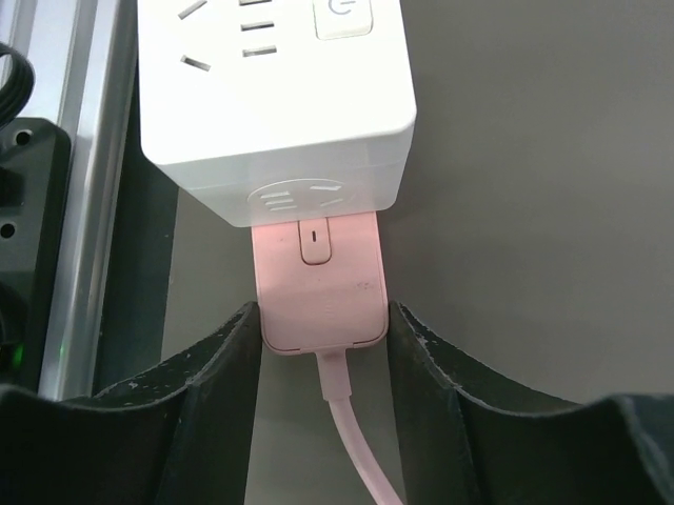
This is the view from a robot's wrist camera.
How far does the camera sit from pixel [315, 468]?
~15.4 cm
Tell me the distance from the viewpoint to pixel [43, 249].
~16.2 cm
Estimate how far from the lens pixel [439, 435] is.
~7.8 cm
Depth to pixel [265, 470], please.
~15.5 cm
